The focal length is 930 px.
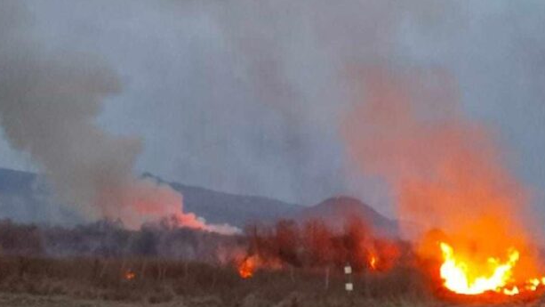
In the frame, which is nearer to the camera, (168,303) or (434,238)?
(168,303)

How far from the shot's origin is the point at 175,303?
33052mm

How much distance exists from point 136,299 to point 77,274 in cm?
576

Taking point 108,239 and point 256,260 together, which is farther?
point 108,239

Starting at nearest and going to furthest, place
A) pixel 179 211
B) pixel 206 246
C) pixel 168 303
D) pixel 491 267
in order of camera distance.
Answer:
pixel 168 303, pixel 491 267, pixel 206 246, pixel 179 211

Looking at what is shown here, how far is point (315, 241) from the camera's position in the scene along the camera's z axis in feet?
148

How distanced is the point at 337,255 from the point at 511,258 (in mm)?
8255

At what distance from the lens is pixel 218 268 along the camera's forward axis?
128 feet

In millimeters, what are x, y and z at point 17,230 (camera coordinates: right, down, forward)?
(-13650, 4088, 50267)

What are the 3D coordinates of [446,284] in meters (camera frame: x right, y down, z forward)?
(7.25, 5.44, 38.53)

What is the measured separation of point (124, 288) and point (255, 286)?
5.04 metres

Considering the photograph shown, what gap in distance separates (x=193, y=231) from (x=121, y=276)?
18.6 metres

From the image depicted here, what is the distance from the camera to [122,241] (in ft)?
182

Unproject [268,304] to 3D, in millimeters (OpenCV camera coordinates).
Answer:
(-123, 5454, 33670)

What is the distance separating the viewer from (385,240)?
154ft

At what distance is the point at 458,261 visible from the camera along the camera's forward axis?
4008cm

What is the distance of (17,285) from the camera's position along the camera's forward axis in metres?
37.3

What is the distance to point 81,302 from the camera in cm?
3216

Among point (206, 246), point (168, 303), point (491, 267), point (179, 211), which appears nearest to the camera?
point (168, 303)

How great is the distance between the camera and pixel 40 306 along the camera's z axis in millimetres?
28899

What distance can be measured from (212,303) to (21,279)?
9.13 m

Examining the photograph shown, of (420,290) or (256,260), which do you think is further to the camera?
(256,260)

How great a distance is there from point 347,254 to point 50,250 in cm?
1641
